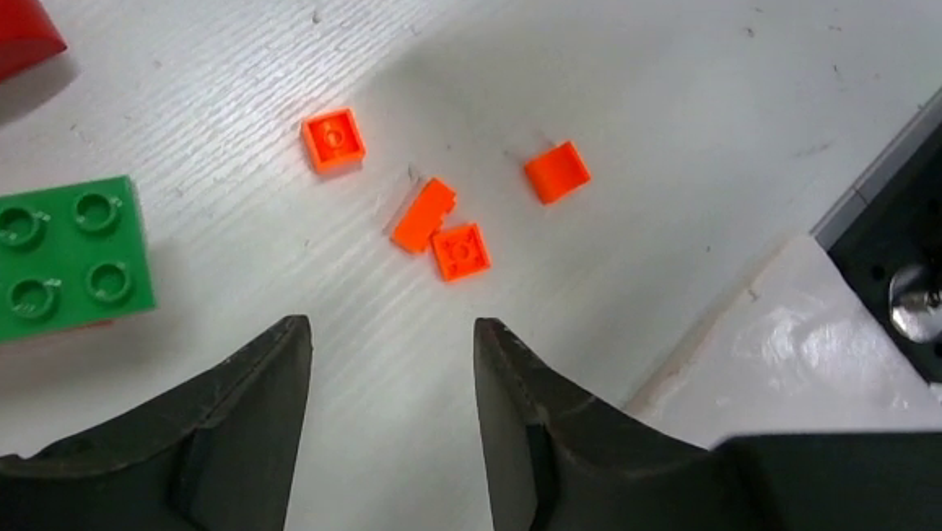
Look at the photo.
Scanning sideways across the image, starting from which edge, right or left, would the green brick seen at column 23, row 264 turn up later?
Right.
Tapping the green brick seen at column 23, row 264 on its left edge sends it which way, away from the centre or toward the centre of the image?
Toward the centre.
